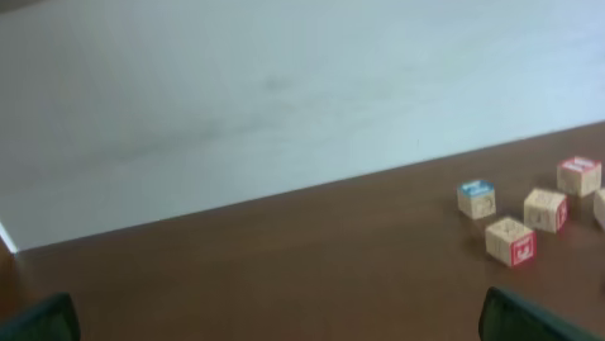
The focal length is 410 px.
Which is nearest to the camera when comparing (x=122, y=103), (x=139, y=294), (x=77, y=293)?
(x=139, y=294)

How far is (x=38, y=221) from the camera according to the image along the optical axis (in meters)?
0.674

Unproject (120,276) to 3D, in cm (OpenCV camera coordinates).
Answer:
(-24.8, 14.5, 54.7)

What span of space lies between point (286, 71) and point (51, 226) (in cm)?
48.0

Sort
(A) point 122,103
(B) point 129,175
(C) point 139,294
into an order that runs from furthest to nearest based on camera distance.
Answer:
1. (B) point 129,175
2. (A) point 122,103
3. (C) point 139,294

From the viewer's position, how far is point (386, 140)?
0.624m

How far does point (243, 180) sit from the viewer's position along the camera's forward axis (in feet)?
2.126

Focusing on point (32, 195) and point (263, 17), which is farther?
point (32, 195)

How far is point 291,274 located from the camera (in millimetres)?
468

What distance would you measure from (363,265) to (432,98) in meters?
0.279

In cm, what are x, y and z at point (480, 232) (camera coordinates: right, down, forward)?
(19.3, 6.8, 45.7)

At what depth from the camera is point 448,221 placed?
19.25 inches

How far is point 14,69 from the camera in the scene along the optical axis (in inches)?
22.31

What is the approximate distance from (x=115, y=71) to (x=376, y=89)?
373mm

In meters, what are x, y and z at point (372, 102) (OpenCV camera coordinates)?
(0.100, -0.099, 0.598)

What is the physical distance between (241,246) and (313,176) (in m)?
0.169

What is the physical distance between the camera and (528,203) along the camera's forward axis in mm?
434

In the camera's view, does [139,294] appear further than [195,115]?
No

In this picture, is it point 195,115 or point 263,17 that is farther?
point 195,115

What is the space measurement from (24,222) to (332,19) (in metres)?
0.603

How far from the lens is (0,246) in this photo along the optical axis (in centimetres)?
67.5

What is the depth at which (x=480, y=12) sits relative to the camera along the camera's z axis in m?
0.547

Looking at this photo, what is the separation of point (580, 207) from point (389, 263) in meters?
0.214
